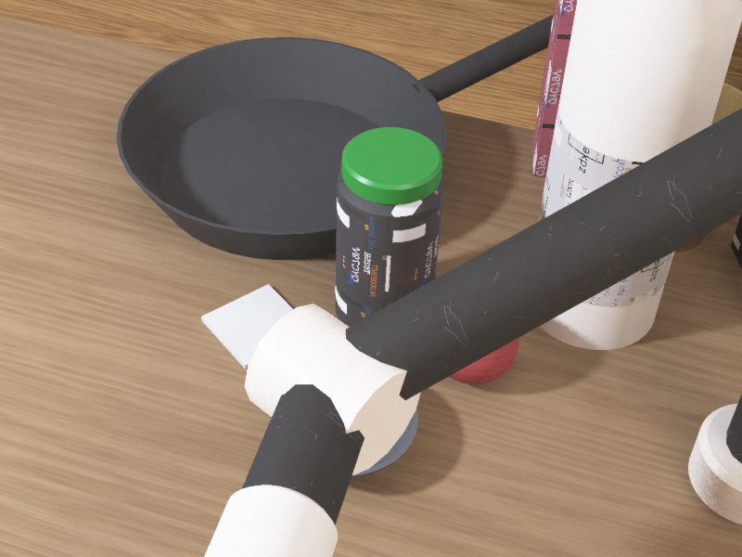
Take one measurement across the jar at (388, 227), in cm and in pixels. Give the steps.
True size ≈ 6.2 cm
Endpoints: (337, 226), (440, 228)
Size in the image = √((440 - 337)² + (228 - 226)²) = 103 px
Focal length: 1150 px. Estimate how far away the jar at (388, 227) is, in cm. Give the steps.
Depth = focal length × true size / size in the image = 1150 × 6.2 / 103 = 69.2 cm
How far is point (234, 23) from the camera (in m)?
2.190
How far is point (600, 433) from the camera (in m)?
0.701
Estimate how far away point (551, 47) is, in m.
0.822
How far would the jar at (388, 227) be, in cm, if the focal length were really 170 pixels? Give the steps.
Depth = focal length × true size / size in the image = 170 × 6.2 / 103 = 10.2 cm
